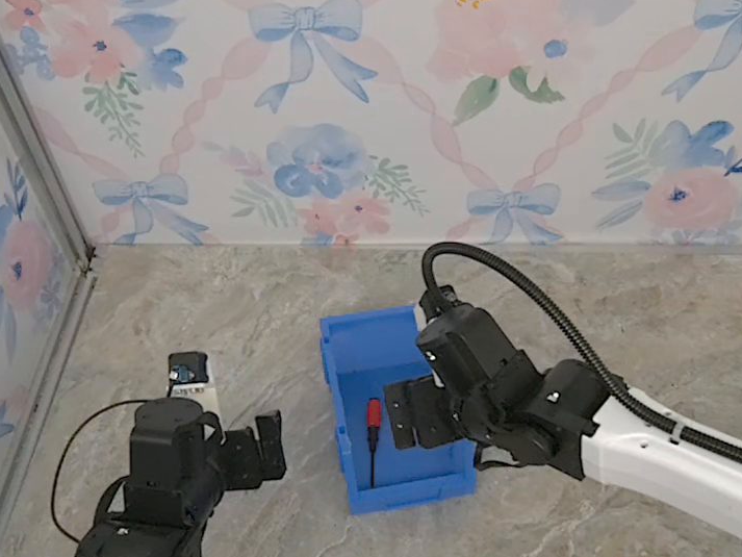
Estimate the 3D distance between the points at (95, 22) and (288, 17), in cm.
24.1
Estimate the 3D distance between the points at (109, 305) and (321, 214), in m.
0.34
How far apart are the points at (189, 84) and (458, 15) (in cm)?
36.9
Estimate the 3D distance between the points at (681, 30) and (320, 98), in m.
0.47
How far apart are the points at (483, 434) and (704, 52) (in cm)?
65.0
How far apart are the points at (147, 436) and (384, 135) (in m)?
0.63
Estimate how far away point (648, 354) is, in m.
1.11
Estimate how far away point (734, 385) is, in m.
1.07
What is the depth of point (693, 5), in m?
0.96
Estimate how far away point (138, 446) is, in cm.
62.7
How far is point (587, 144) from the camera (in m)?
1.11
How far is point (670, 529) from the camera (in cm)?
93.6
